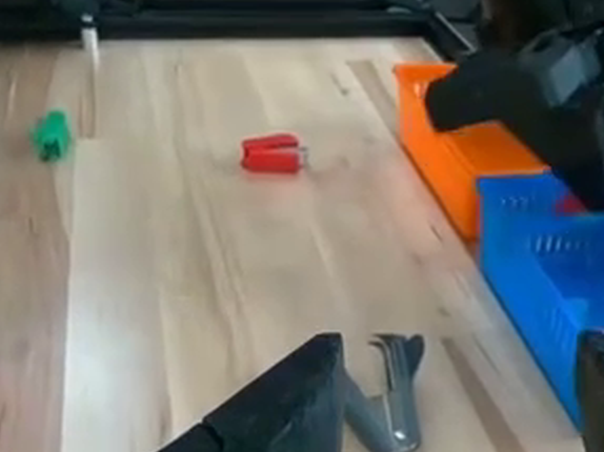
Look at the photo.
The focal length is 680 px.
Prompt: Which is nearer in depth, the spot at pixel 85,442 or the spot at pixel 236,247?
A) the spot at pixel 236,247
B) the spot at pixel 85,442
Response: B

Prompt: How far do you reckon the spot at pixel 236,247 is from the spot at pixel 85,442?
A) 0.223 metres
B) 0.144 metres
Response: B

Prompt: What's the range from the camera to the spot at pixel 285,139?
A) 0.474 metres
B) 0.818 metres
C) 0.274 metres
Response: A

Prompt: Where along the depth axis is the spot at pixel 95,289, counting from the camera?
A) 0.199 metres
B) 0.372 metres
Response: B

Prompt: How far away does the spot at pixel 190,301 sit from the point where this was shot?
A) 0.367 metres
B) 0.679 metres
Response: A

Prompt: Which is farther away in this picture, the spot at pixel 259,122 or the spot at pixel 464,257?
A) the spot at pixel 259,122
B) the spot at pixel 464,257
Response: A

Prompt: What's the length of the vector from the spot at pixel 285,139 to the spot at pixel 464,257?
A) 0.151 metres
B) 0.101 metres
Response: A

